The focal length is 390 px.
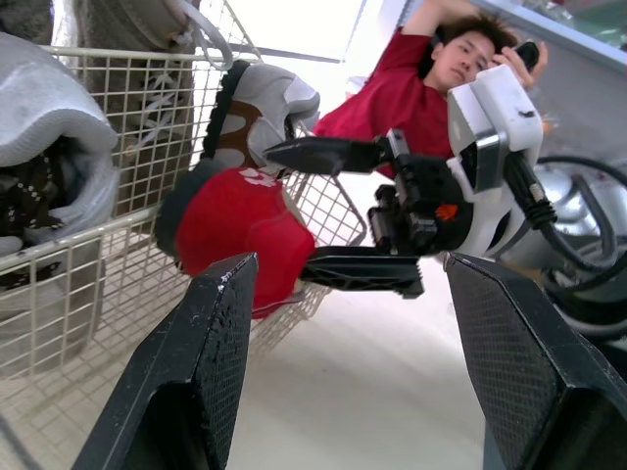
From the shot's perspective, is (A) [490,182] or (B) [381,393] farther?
(B) [381,393]

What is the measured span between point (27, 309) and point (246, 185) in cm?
10.4

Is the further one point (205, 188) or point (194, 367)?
point (205, 188)

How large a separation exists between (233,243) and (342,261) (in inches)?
2.13

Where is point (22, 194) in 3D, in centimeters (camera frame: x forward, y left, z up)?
(13.1, 10.0, 1.4)

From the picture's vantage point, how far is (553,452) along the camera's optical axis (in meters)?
0.062

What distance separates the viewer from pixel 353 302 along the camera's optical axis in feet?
1.381

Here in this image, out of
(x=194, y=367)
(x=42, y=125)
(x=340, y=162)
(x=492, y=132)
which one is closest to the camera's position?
(x=194, y=367)

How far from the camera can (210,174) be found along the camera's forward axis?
18.4cm

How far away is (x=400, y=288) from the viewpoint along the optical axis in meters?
0.199

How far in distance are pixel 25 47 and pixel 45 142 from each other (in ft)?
0.125

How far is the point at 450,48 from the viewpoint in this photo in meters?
1.203

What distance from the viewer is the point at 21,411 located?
21.7cm

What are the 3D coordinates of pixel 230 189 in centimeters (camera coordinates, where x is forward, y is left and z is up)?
(18.0, 3.9, 2.1)

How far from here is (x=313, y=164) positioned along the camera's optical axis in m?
0.254

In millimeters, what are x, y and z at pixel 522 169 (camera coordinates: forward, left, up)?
(179, -96, 30)

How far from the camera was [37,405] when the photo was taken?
0.729ft

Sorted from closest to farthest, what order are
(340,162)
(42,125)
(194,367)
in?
(194,367) < (42,125) < (340,162)

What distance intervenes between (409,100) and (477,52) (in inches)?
9.45

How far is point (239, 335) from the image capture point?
8.3 centimetres

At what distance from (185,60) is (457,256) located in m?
0.199

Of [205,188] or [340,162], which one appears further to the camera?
[340,162]

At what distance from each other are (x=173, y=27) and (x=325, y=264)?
152 mm
